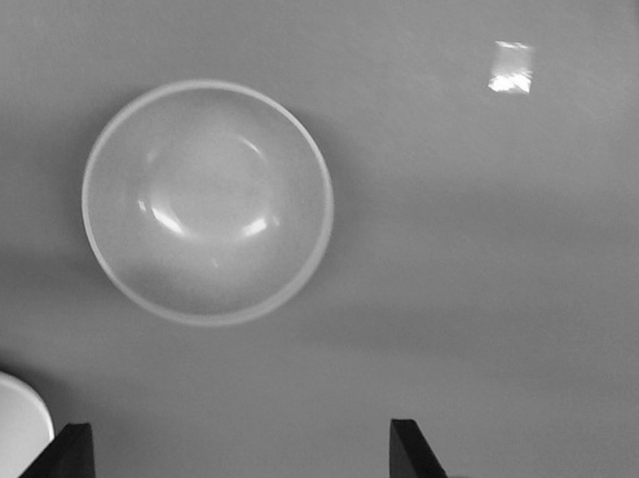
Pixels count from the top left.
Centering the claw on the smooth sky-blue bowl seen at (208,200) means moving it 3.2 cm left and 7.5 cm up.
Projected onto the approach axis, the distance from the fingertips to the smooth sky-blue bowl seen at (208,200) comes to 15.8 cm.
